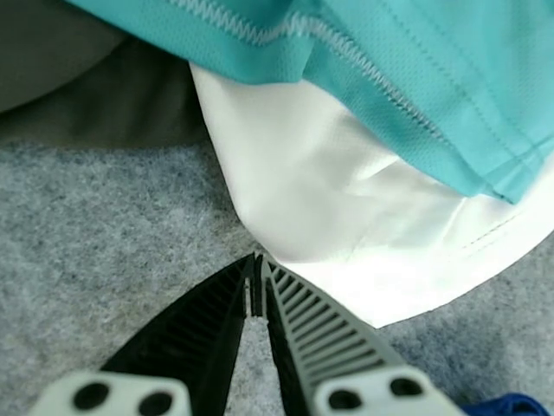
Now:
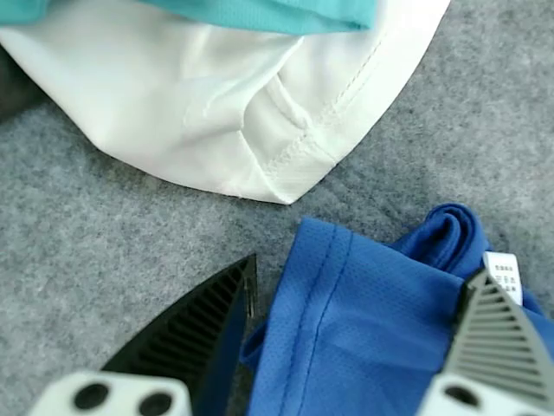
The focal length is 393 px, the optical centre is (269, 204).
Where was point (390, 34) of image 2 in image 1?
[524, 213]
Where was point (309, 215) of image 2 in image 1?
[386, 341]
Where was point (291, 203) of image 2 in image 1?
[378, 327]
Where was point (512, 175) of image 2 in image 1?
out of view
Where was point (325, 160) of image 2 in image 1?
[423, 299]
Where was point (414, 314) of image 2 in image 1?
out of view
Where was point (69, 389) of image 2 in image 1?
on the gripper
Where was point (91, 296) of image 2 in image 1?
hidden
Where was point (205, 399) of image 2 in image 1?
on the gripper
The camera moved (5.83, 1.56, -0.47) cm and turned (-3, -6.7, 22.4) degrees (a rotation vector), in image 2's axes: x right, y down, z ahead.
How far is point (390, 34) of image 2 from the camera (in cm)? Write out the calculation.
Same point in image 1: (524, 213)
Lens distortion: small
With the camera's turn undone = (524, 213) rotated by (3, 6.7, -22.4) degrees = (574, 76)
Parallax in x = 574 - 390 = 184 px
Pixels from centre = 574 - 269 = 305 px
Depth = (focal length · move right - pixels from centre · move ahead) / parallax = (393 · 5.83 - 305 · (-0.47)) / 184 = (2291.19 - (-143.35)) / 184 = 2434.54 / 184 = 13.2 cm
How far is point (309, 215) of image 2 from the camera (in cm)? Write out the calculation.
Same point in image 1: (386, 341)
Lens distortion: small
With the camera's turn undone = (386, 341) rotated by (3, 6.7, -22.4) degrees = (477, 259)
Parallax in x = 477 - 309 = 168 px
Pixels from centre = 477 - 269 = 208 px
Depth = (focal length · move right - pixels from centre · move ahead) / parallax = (393 · 5.83 - 208 · (-0.47)) / 168 = (2291.19 - (-97.76)) / 168 = 2388.95 / 168 = 14.2 cm
